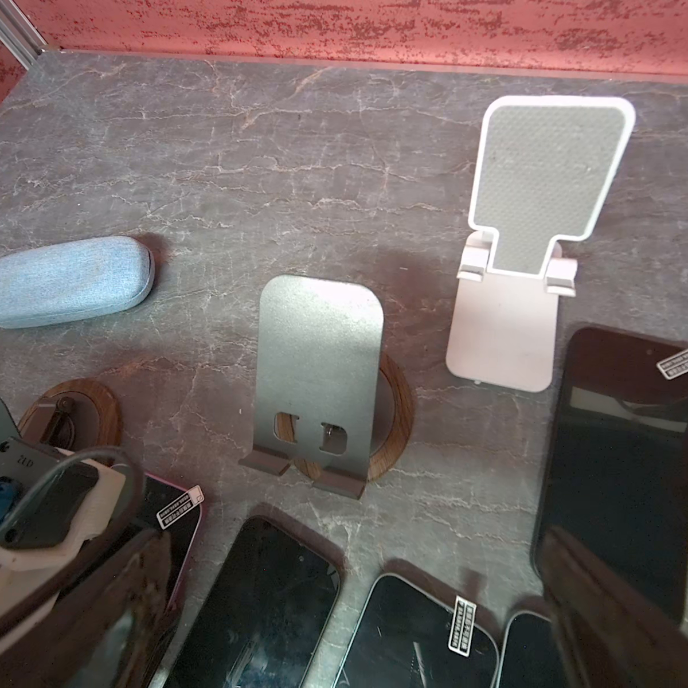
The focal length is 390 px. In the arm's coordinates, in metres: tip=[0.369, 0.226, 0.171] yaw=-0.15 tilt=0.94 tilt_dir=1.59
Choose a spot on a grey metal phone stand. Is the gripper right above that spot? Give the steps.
Grey metal phone stand: pixel (326, 414)
Spot straight below the gripper: (398, 543)
Error right in the image ≈ -0.028 m
Error up in the image ≈ 0.056 m
Image right, in the arm's axes = (cos(yaw), sin(yaw)) = (cos(-0.15), sin(-0.15)) = (0.989, -0.149)
Image up, in the arm's axes = (-sin(yaw), cos(yaw)) = (0.149, 0.989)
Move = error right × image right + error up × image up = -0.028 × (0.989, -0.149) + 0.056 × (0.149, 0.989) = (-0.019, 0.060) m
New position = tip + move = (0.369, 0.226) + (-0.019, 0.060) = (0.350, 0.286) m
Distance to move = √((-0.019)² + 0.060²) = 0.063 m
Lined up (within 0.02 m)? 0.063 ≥ 0.02, so no
